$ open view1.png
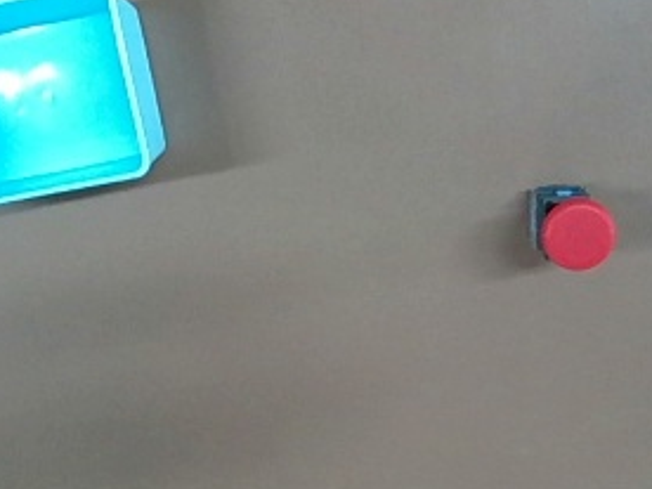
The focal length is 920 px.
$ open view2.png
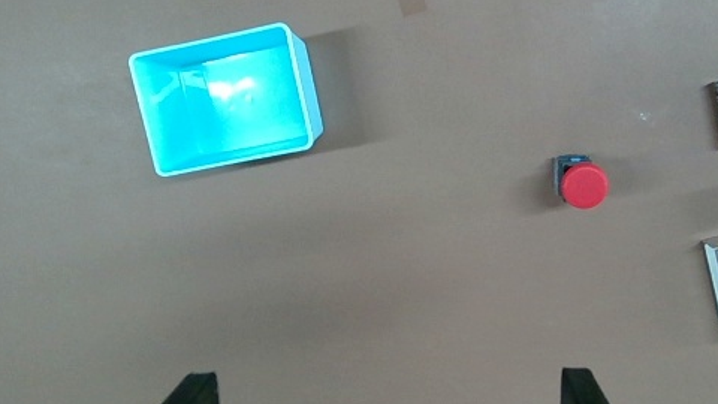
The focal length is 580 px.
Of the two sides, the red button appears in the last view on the right.
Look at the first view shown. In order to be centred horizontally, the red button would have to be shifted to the left.
